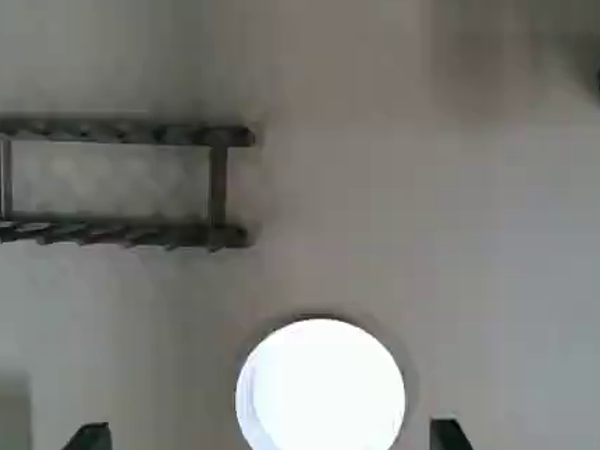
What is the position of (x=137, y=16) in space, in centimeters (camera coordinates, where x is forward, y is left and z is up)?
(57.1, 17.1, 22.0)

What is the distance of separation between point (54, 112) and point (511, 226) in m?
0.51

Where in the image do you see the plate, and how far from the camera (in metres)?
(319, 399), 0.600 metres

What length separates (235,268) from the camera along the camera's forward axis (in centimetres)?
59.0

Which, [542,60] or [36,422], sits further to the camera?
[36,422]

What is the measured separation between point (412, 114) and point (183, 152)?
24.8 cm

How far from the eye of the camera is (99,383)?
605 millimetres

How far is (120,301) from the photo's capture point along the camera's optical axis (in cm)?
59.7

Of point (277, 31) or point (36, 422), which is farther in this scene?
point (36, 422)

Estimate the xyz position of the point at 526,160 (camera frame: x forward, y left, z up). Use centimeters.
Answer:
(57.2, -24.2, 6.8)

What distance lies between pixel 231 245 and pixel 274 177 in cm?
8.6

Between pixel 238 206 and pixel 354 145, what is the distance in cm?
14.0

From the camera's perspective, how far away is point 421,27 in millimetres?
564

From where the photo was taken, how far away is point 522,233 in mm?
579

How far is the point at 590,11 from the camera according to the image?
558 mm

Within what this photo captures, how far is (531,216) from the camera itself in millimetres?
577

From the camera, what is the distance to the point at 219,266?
591 mm
